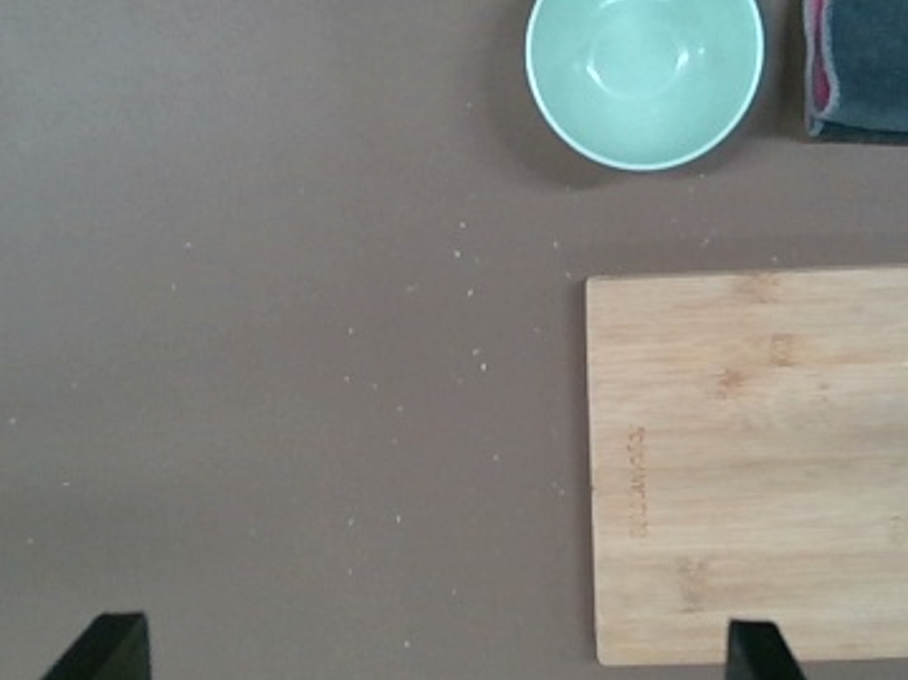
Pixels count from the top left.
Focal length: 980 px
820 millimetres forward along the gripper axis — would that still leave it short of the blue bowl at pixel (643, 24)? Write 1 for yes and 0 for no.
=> 0
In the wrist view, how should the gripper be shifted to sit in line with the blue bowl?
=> Right by 85 millimetres, then up by 158 millimetres.
